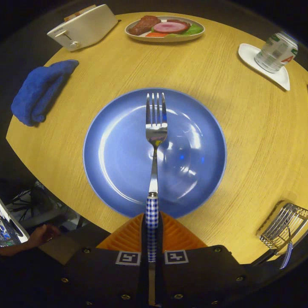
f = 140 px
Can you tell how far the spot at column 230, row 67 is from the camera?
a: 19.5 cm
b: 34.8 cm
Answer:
a
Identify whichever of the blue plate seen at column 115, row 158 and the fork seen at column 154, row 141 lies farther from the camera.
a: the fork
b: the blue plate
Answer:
b
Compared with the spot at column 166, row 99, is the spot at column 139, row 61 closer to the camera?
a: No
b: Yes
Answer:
a
